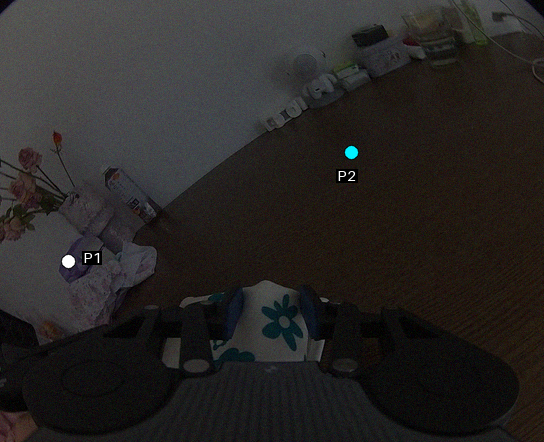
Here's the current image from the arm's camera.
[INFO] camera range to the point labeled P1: 0.511 m.
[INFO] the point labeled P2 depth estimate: 0.297 m.
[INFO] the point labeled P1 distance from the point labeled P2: 0.698 m.
